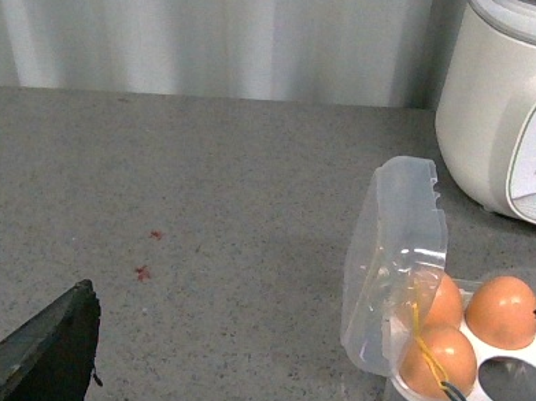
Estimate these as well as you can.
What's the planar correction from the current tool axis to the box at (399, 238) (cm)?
Right 5.1 centimetres / down 7.7 centimetres.
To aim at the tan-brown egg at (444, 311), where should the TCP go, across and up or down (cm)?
Right 9.6 centimetres / down 15.8 centimetres.
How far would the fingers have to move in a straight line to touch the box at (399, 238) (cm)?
15.7 centimetres.
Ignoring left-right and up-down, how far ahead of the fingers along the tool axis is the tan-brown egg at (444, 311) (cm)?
16.7 centimetres.
